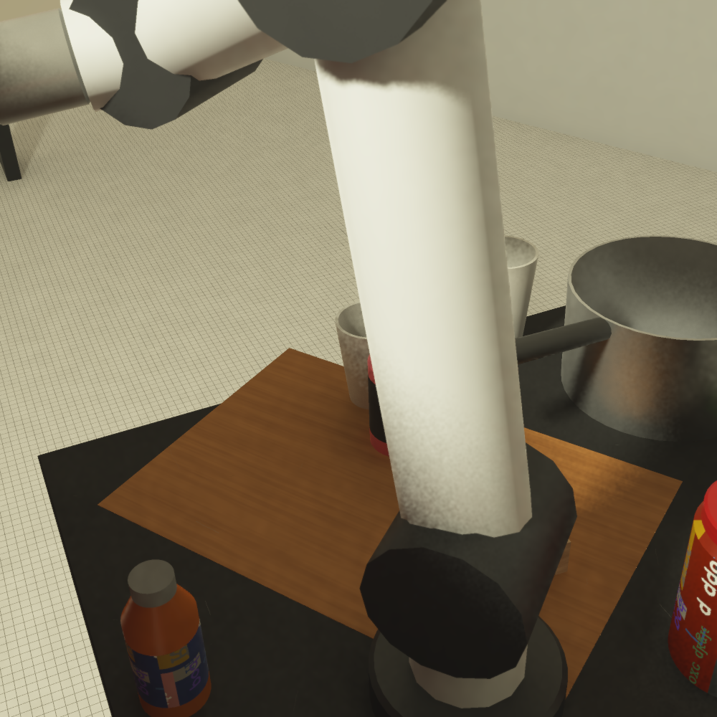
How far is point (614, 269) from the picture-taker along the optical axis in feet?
3.350

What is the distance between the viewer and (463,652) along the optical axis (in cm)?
58.0

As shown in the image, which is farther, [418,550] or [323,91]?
[418,550]

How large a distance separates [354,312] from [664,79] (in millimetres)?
3100

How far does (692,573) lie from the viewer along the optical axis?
2.135ft

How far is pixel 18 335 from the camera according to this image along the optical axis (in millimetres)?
2881

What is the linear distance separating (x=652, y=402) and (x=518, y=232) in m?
2.494

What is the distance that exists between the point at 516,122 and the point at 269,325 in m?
1.850

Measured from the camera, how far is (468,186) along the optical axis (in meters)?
0.457

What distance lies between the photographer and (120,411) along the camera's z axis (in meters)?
2.555

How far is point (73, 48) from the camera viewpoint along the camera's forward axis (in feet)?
2.174

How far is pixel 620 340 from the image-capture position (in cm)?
87.6

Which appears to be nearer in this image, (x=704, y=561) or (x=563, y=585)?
(x=704, y=561)

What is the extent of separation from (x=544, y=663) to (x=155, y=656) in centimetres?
26.2

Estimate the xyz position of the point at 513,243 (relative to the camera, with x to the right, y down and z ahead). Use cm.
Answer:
(16.3, -12.1, 102.7)

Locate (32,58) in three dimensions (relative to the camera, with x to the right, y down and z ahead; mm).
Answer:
(-222, -205, 665)

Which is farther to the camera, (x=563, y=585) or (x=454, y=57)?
(x=563, y=585)
